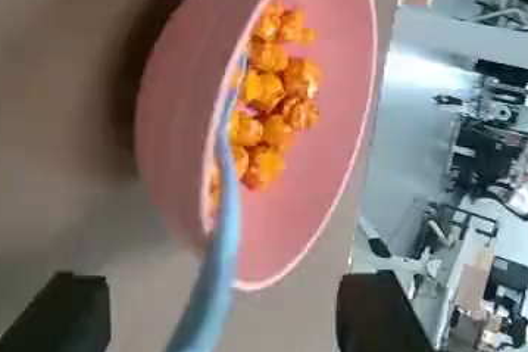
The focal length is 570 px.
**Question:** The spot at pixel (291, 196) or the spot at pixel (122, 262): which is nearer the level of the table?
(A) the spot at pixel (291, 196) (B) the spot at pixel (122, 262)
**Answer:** B

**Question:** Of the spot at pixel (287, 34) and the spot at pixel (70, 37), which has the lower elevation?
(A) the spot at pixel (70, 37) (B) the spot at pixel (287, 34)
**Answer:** A

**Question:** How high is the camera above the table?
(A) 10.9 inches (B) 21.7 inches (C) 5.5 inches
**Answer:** C

